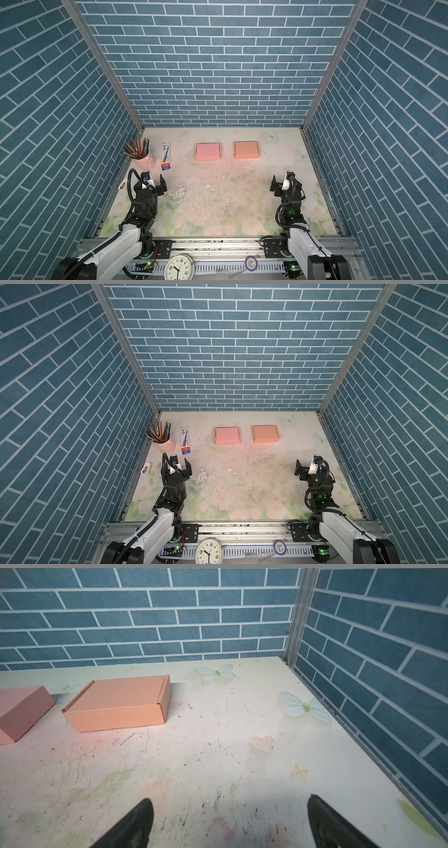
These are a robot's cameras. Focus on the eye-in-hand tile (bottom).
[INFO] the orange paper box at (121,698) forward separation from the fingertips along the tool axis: 8.0 inches.
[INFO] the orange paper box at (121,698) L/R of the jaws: Left.
